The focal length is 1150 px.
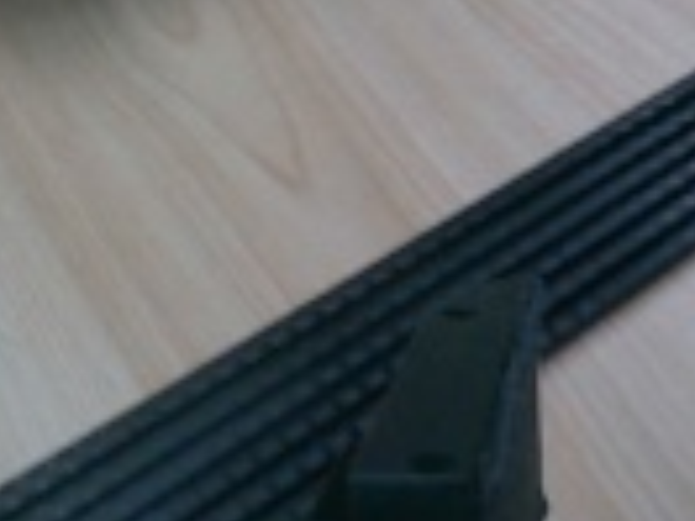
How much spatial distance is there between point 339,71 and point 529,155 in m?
0.045

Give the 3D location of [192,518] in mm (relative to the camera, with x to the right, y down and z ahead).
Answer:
(-22, 39, 185)

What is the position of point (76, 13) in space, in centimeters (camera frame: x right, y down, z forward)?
(-5.3, -5.1, 25.9)

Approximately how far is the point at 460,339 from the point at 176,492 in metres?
0.109

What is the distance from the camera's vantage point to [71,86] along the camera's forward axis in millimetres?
247

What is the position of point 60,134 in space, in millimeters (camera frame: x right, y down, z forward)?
(-52, -24, 240)

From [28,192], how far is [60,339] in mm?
35

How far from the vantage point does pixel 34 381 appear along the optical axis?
209mm

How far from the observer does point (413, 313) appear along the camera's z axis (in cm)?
19.4

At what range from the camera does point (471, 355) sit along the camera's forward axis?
8.7cm

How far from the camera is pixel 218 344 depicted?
8.01 inches

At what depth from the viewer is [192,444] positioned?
0.630ft

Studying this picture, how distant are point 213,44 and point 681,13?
94 millimetres

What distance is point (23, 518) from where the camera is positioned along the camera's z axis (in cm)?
19.1

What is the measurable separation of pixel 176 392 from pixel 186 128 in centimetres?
5.9

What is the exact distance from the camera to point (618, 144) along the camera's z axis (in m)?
0.203

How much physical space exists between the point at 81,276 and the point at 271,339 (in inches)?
1.59

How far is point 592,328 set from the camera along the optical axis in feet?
0.612
